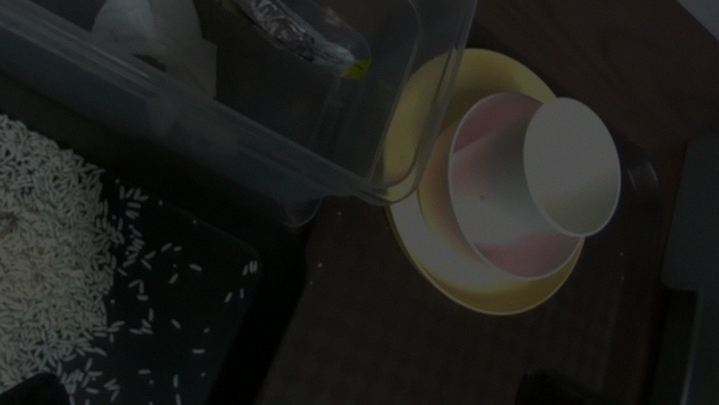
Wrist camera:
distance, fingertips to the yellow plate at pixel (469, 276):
26.7cm.
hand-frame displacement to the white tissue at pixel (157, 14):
Left 6.8cm; up 5.6cm; forward 20.3cm.
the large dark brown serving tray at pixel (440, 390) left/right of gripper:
Right.
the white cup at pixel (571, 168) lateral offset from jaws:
Right 16.1cm.
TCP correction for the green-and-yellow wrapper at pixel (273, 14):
Left 0.9cm; up 5.5cm.
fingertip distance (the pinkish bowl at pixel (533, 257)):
26.5cm.
